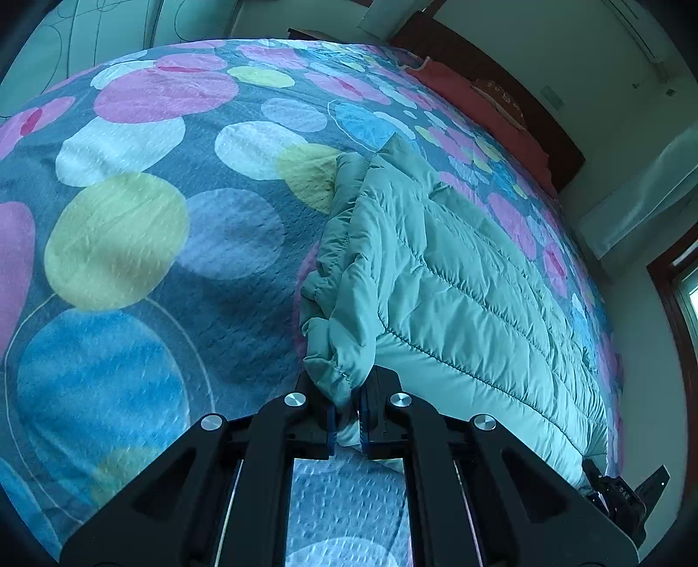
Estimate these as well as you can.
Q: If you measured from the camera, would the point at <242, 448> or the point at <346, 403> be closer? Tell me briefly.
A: Pretty sure it's the point at <242, 448>.
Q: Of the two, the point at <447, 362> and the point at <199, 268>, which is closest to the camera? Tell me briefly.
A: Closer: the point at <199, 268>
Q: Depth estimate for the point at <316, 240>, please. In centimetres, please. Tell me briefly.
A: That's 18.9 cm.
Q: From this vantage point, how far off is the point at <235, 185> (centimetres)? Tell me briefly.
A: It's about 17.7 cm away.
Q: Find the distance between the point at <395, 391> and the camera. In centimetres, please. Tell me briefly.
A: Its depth is about 8.6 cm.
